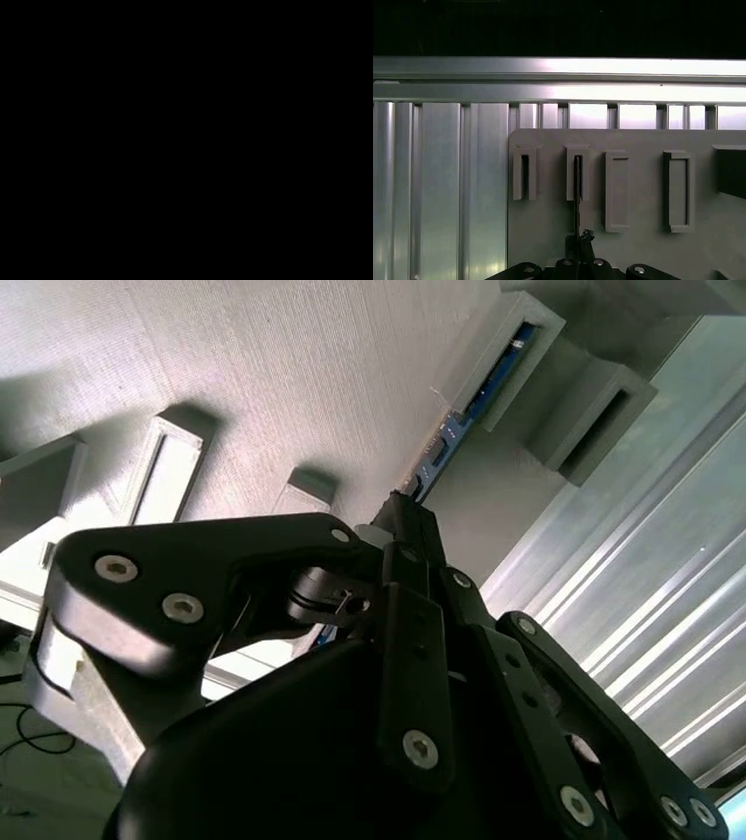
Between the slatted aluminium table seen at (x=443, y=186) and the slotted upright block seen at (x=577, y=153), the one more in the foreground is the slotted upright block.
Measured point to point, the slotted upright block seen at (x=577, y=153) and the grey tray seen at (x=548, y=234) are 7 centimetres apart.
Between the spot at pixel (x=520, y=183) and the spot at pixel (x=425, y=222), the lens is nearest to the spot at pixel (x=520, y=183).
